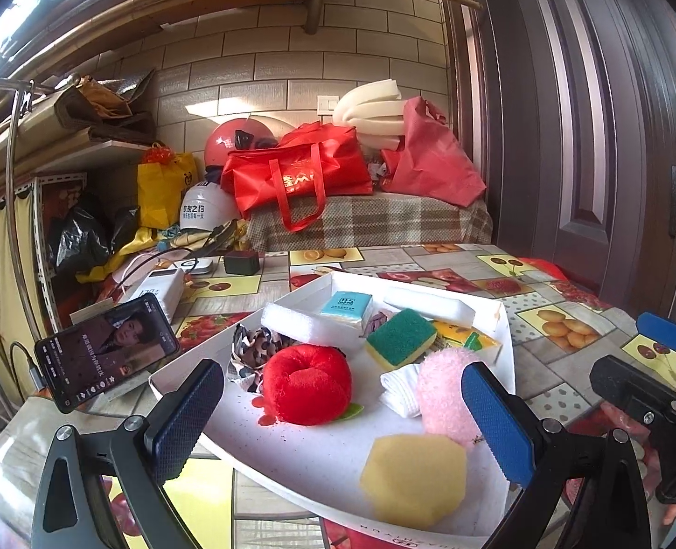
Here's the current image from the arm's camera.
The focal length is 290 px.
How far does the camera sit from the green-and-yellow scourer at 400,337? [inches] 10.0 in
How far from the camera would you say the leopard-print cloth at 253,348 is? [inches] 8.7 in
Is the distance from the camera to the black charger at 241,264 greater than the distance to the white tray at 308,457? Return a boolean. true
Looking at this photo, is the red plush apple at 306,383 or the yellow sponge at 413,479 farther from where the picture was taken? the red plush apple
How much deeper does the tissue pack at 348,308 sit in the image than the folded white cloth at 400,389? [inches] 5.2 in
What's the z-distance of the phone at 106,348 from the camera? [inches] 8.2 in
